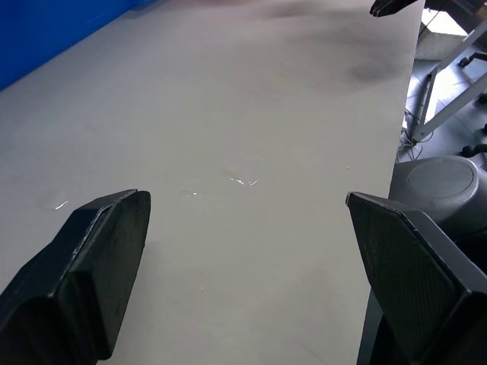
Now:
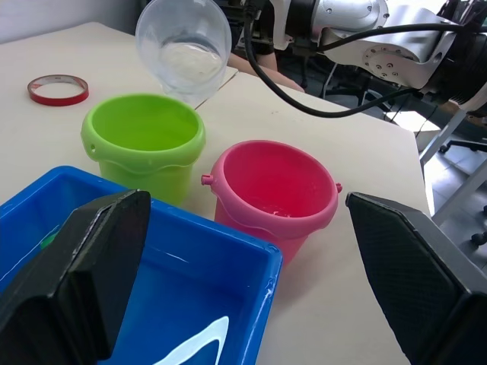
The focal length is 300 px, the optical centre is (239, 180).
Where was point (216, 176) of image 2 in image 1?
out of view
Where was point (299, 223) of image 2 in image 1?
out of view
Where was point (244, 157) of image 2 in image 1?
out of view
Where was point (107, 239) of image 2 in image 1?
on the gripper
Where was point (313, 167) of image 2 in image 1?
out of view
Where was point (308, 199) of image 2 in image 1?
out of view
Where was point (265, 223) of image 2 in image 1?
out of view
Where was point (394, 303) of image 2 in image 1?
on the gripper
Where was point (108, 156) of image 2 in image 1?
out of view
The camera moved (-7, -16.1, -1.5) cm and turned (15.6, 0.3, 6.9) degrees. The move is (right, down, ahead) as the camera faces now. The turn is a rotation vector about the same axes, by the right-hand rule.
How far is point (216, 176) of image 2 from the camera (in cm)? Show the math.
Match in image 1: out of view, so can't triangulate
Estimated depth ≈ 26.6 cm
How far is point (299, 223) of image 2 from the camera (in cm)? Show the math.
Match in image 1: out of view, so can't triangulate
Estimated depth ≈ 25.4 cm
